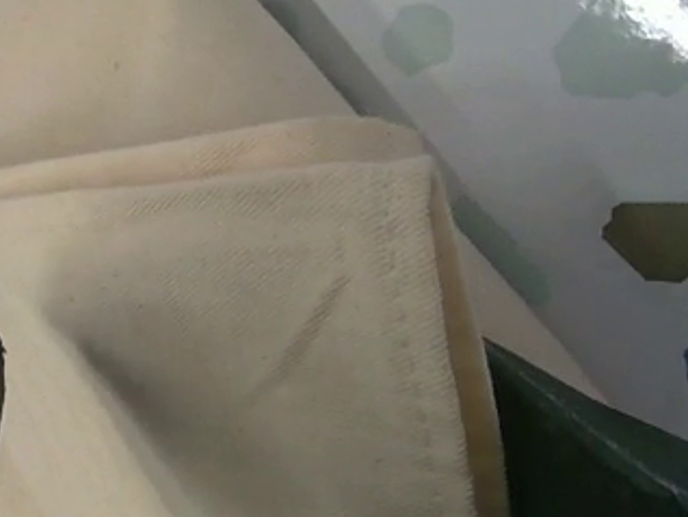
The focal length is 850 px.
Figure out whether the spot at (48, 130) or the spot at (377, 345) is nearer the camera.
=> The spot at (377, 345)
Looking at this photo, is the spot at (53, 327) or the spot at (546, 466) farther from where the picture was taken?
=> The spot at (53, 327)
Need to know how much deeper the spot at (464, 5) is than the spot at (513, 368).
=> About 0.046 meters
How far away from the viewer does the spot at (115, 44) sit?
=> About 0.185 meters
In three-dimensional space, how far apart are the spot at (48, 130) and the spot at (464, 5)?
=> About 0.099 meters
